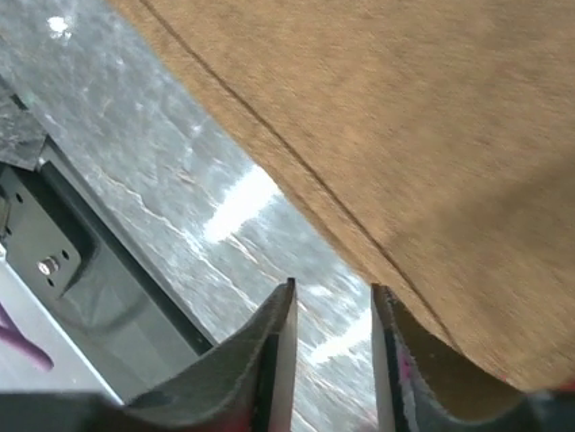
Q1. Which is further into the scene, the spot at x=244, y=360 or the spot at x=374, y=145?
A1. The spot at x=374, y=145.

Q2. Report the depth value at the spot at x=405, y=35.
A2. 14.1 centimeters.

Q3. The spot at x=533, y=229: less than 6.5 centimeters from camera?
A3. No.

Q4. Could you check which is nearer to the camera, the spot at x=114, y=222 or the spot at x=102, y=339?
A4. The spot at x=114, y=222.

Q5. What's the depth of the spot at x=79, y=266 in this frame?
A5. 30.5 centimeters.

